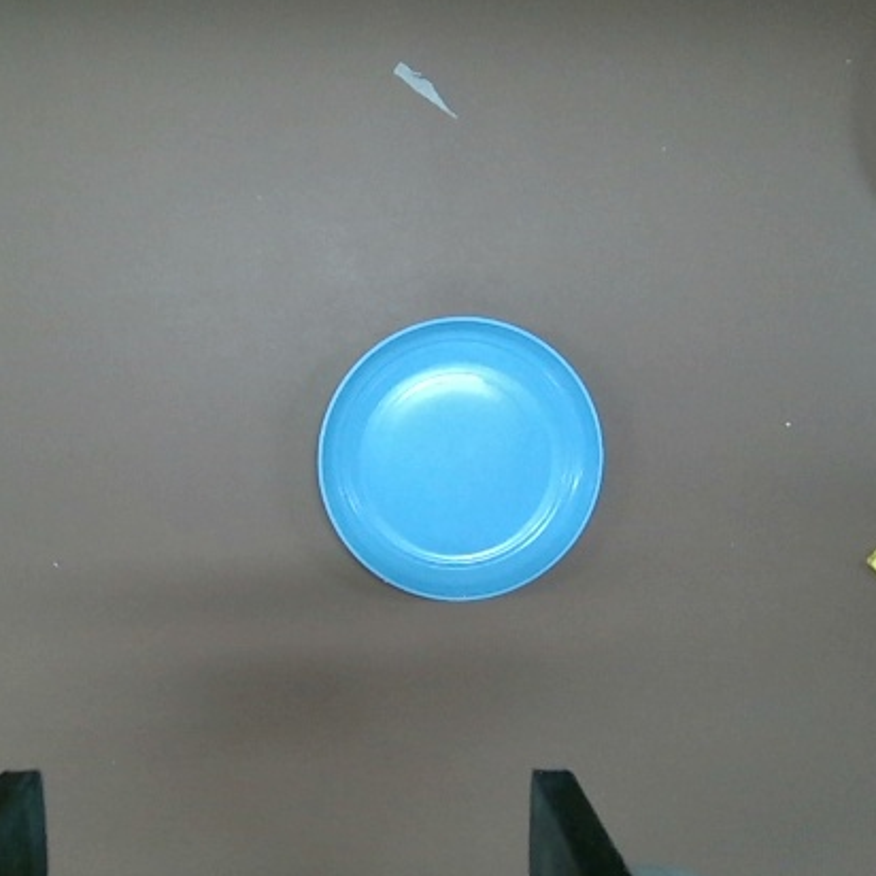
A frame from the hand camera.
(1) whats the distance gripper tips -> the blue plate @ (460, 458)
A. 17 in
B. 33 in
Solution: A
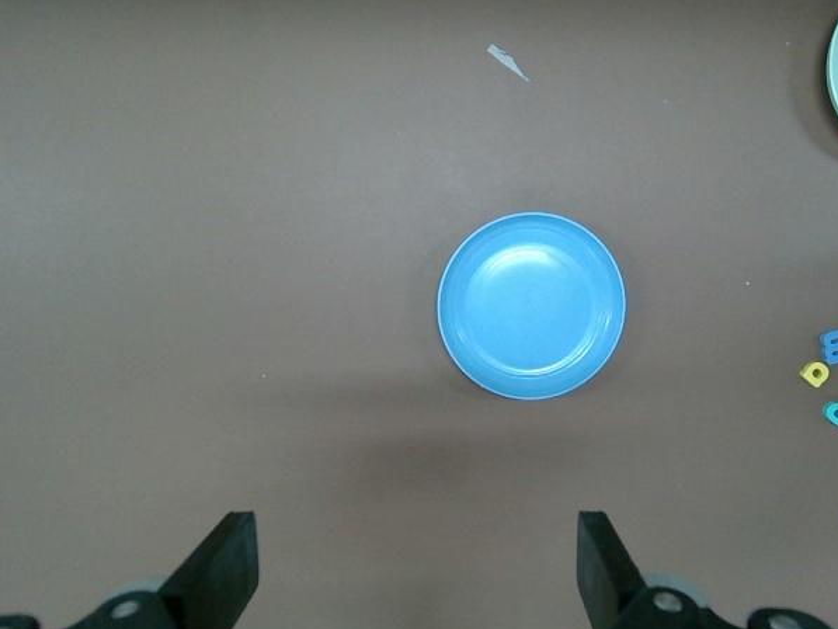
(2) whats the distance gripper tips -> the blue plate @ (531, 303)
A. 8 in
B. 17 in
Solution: B
